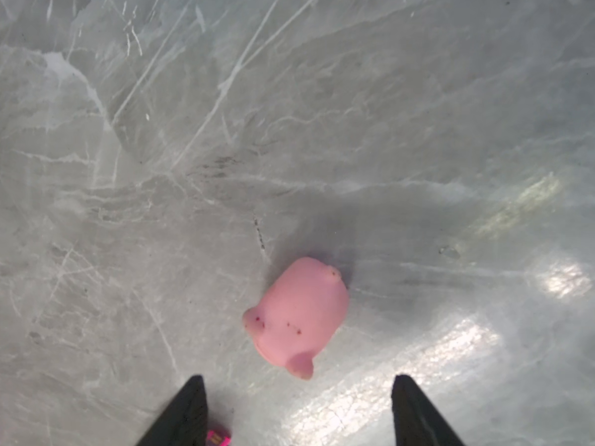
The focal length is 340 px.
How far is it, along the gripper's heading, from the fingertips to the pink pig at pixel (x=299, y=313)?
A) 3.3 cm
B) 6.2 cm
A
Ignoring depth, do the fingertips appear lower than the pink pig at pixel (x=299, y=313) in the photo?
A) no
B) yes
B
